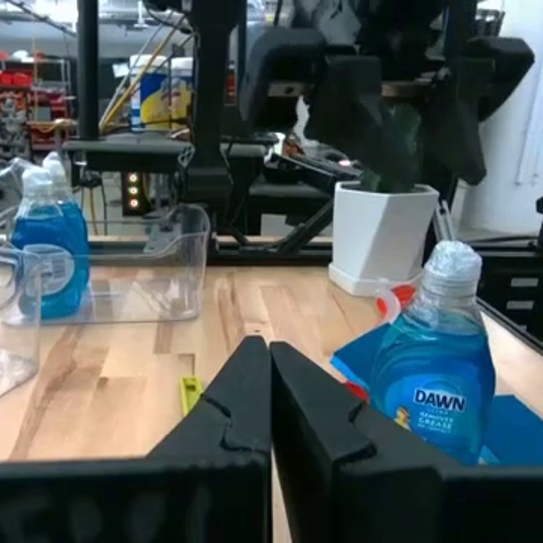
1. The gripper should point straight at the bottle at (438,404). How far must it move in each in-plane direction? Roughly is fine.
112 millimetres right and 113 millimetres down, then it's aligned.
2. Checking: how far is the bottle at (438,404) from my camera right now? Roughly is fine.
Estimated at 285 millimetres.
